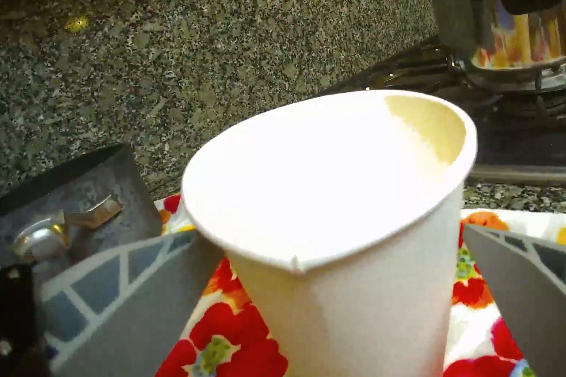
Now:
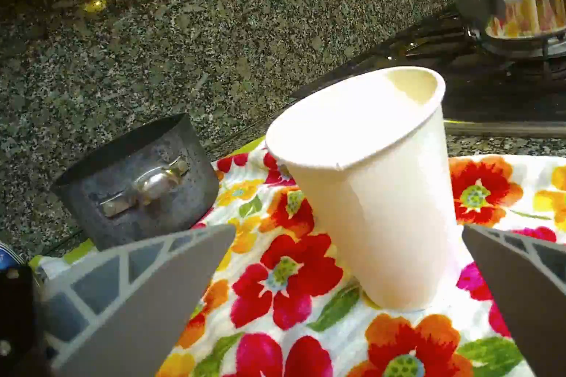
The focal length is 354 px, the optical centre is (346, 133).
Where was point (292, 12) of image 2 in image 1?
[264, 36]
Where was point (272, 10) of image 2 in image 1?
[242, 33]
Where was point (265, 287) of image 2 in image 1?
[189, 375]
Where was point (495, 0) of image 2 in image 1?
[482, 29]
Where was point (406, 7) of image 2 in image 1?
[387, 37]
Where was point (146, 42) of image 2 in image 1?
[98, 61]
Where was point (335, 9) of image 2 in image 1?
[311, 36]
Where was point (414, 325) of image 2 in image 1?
out of view
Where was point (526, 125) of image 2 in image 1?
[519, 170]
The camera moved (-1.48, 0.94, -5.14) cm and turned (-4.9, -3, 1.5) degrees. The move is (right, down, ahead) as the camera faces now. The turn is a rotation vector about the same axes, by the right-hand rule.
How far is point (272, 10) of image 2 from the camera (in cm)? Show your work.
Match in image 1: (242, 33)
Lens distortion: small
With the camera's turn undone = (242, 33) rotated by (4.9, 3, -1.5) degrees = (256, 4)
Shift in x = 256 - 272 = -16 px
Pixels from centre = 256 - 346 = -90 px
Depth = (focal length * move right - pixels from centre * move ahead) / shift = (354 * (-1.48) - (-90) * (-5.14)) / (-16) = (-523.92 - 462.6) / (-16) = -986.52 / (-16) = 61.7 cm
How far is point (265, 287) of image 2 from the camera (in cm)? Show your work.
Match in image 1: (189, 375)
Lens distortion: too large to triangulate
Depth by eye: about 23.0 cm
